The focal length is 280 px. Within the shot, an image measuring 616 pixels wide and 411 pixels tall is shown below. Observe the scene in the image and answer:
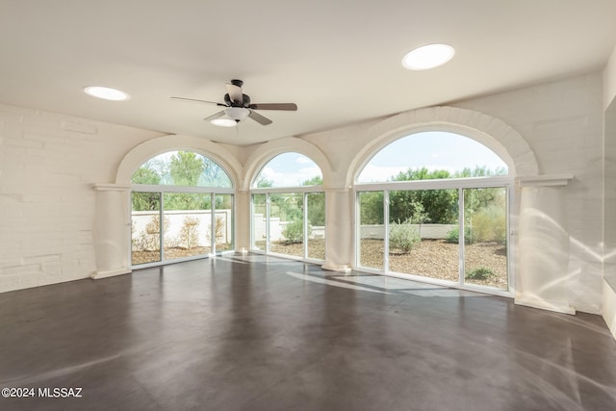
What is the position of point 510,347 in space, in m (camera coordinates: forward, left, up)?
(2.92, -2.09, -1.47)

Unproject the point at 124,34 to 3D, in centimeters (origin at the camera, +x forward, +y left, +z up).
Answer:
(273, 177, 165)

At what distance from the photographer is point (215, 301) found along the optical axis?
4297 millimetres

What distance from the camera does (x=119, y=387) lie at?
2309 millimetres

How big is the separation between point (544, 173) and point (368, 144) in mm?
2872

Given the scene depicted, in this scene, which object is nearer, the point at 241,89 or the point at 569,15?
the point at 569,15

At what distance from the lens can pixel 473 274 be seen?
16.0 feet

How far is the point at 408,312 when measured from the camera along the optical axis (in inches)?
153

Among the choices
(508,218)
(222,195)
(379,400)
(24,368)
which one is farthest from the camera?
(222,195)

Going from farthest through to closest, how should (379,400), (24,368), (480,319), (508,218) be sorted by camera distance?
(508,218) > (480,319) > (24,368) > (379,400)

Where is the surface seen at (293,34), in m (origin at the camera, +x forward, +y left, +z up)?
(2.75, 0.15, 1.67)

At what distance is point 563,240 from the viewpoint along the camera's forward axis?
3811mm

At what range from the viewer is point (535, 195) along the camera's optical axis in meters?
3.97

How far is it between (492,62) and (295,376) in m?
4.02

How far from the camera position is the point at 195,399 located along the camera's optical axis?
216cm

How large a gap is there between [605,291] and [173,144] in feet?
26.2

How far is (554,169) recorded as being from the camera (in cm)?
392

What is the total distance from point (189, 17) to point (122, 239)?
198 inches

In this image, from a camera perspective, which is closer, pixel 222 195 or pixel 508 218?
pixel 508 218

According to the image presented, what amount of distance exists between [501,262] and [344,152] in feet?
11.6

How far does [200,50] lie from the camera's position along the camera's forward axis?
9.94ft

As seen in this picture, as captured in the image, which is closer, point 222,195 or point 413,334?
point 413,334

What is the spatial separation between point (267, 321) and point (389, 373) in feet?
5.36
